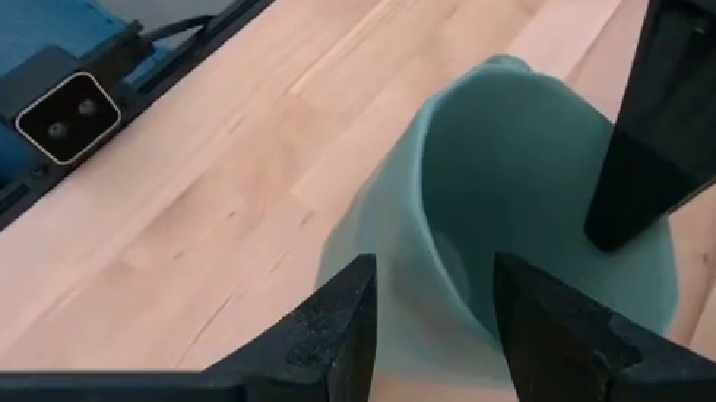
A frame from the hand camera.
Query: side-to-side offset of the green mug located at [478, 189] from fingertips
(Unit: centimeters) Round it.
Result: Maybe 2 centimeters to the right.
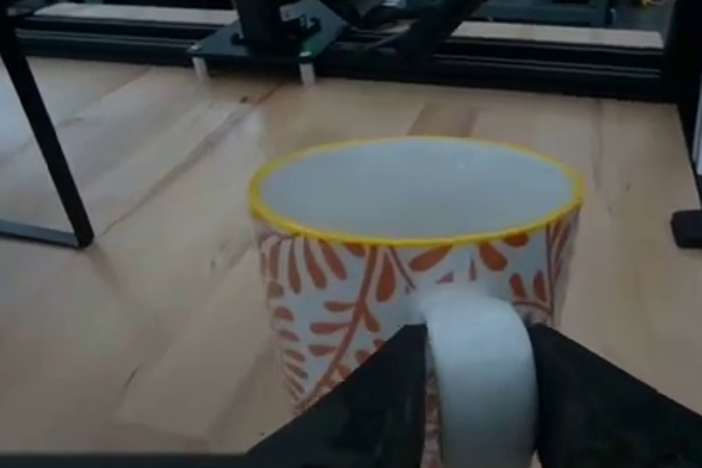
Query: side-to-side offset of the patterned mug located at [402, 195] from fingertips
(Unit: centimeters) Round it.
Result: Maybe 2 centimeters to the left.
